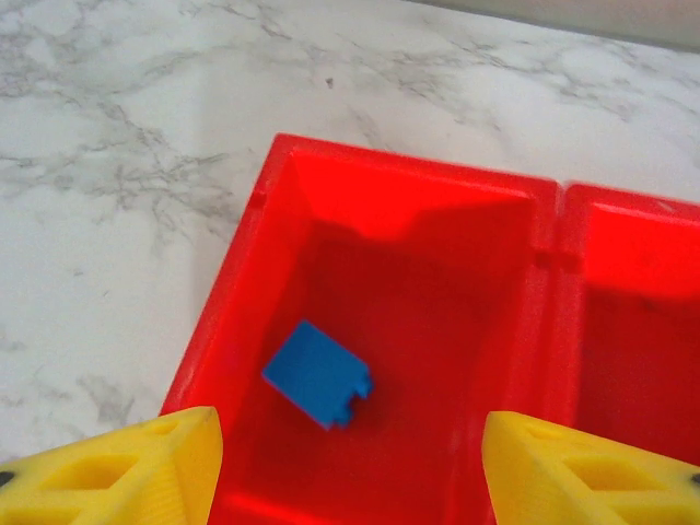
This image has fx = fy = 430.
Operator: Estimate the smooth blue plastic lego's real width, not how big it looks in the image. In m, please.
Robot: 0.039 m
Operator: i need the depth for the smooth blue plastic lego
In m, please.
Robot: 0.190 m
